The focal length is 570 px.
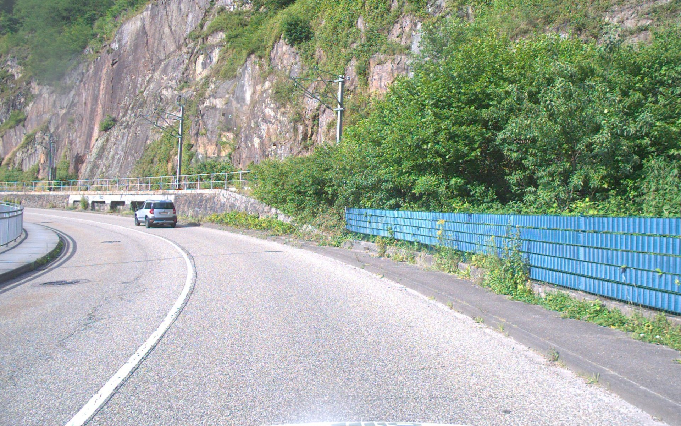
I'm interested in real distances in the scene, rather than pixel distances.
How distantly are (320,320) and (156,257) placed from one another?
1205 cm

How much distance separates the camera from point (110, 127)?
74368 millimetres

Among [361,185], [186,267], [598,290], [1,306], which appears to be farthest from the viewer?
[361,185]

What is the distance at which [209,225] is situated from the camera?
35.7 meters

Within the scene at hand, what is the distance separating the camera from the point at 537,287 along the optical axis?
30.2 feet

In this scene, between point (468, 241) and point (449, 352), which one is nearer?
point (449, 352)

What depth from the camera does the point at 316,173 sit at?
2624 centimetres

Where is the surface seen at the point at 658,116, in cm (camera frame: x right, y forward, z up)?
(671, 1232, 190)

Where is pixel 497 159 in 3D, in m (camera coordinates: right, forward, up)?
(4.82, 18.19, 1.51)

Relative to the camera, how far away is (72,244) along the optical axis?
25.1m

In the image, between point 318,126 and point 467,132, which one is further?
point 318,126

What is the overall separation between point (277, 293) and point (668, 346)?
6581mm

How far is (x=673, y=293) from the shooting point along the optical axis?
6.47m

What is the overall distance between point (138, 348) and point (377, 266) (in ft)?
27.2

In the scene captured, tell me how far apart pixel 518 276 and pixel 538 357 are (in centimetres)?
369

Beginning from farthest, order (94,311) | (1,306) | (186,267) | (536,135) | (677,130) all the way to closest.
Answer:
(186,267) > (536,135) > (677,130) > (1,306) > (94,311)

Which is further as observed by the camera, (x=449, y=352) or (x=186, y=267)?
(x=186, y=267)

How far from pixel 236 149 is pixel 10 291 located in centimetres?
4048

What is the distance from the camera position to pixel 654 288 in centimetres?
710

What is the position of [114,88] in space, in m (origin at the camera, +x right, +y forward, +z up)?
(-30.88, 76.20, 15.37)

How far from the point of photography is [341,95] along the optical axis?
38803mm

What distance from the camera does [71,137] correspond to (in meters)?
78.2

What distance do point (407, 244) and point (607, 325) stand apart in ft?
30.7
